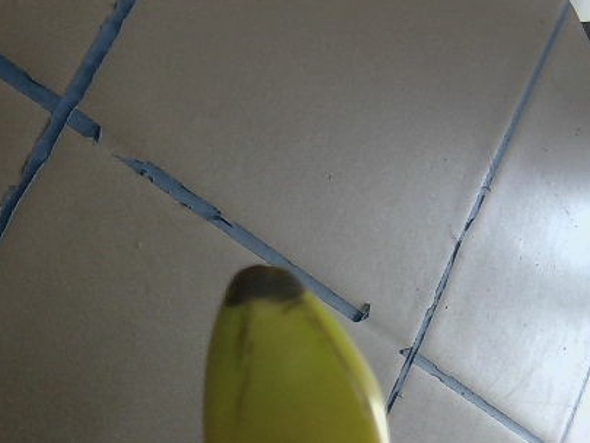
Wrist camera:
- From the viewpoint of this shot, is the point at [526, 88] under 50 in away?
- Yep.
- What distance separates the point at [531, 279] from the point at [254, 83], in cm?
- 45.1 cm.
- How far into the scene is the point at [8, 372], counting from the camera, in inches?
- 13.9 in.
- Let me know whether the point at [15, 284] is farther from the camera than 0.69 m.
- Nope.
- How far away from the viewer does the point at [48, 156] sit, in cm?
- 35.3 cm.
